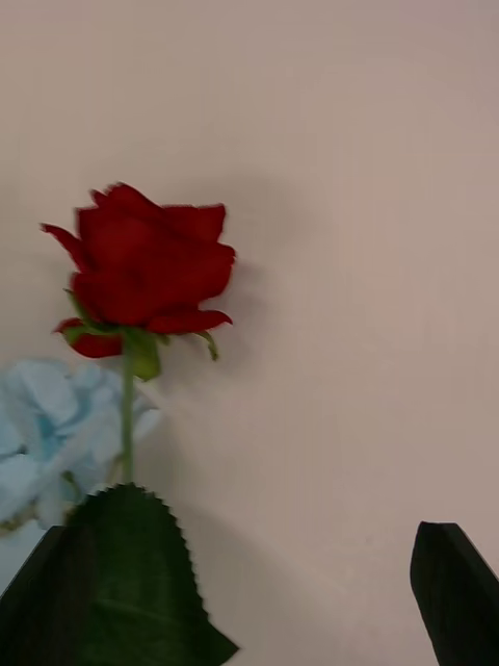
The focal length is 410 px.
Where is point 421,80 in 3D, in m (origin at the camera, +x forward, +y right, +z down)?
(0.197, 0.087, -0.124)

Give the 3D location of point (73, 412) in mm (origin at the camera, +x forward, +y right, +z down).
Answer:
(238, -100, 46)

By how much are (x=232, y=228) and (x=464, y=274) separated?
4.65 inches

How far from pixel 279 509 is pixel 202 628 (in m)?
0.081

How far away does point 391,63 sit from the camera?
200 millimetres

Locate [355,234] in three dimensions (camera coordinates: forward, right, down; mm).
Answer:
(206, 56, -50)

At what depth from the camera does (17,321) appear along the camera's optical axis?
9.97 inches

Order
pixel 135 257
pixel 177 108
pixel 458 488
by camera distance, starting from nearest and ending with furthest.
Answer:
pixel 135 257 → pixel 458 488 → pixel 177 108

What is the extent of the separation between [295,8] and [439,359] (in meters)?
0.195

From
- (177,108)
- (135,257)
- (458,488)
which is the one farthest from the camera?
(177,108)

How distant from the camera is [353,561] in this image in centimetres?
20.8

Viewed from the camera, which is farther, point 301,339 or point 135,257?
point 301,339

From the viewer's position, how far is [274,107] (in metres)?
0.214

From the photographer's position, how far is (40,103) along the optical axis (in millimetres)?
248

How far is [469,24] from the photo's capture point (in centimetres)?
19.2

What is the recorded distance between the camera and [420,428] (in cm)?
20.0

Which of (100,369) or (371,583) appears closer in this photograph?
(371,583)

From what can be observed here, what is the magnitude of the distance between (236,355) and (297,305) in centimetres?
4.2

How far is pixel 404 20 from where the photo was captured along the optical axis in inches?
7.82

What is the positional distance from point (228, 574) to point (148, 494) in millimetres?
62

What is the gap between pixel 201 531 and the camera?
0.227 m

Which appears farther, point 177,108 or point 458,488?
point 177,108

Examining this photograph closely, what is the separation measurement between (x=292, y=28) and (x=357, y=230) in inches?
4.42
